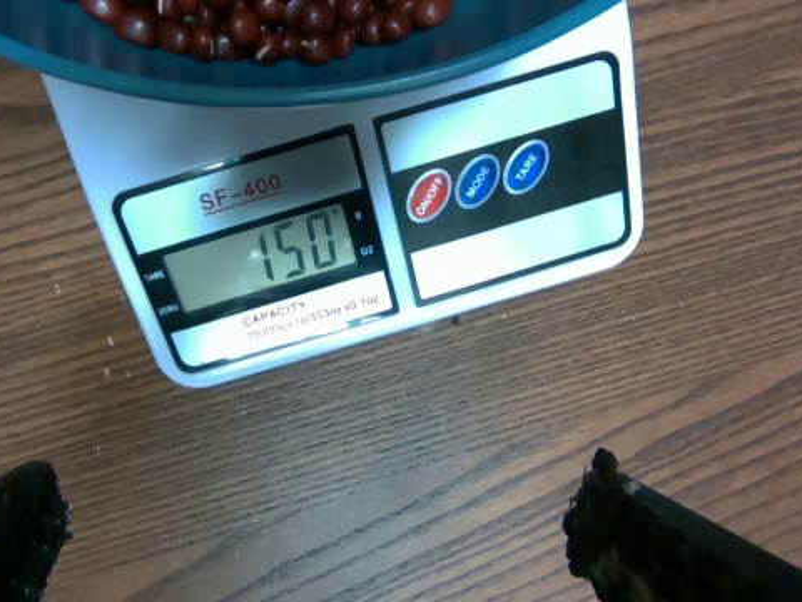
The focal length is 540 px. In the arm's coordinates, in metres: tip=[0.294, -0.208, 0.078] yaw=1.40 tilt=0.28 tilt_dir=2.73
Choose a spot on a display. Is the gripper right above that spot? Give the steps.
Display: pixel (299, 248)
Where the gripper would land: (309, 356)
Error right in the image ≈ -0.004 m
Error up in the image ≈ 0.038 m
Image right, in the arm's axes = (cos(yaw), sin(yaw)) = (cos(1.40), sin(1.40)) = (0.170, 0.985)
Image up, in the arm's axes = (-sin(yaw), cos(yaw)) = (-0.985, 0.170)
Move = error right · image right + error up · image up = -0.004 · (0.170, 0.985) + 0.038 · (-0.985, 0.170) = (-0.038, 0.003) m
Target = tip + move = (0.294, -0.208) + (-0.038, 0.003) = (0.256, -0.205) m
Distance to move = √((-0.038)² + 0.003²) = 0.038 m
Lined up (within 0.02 m)? 0.038 ≥ 0.02, so no
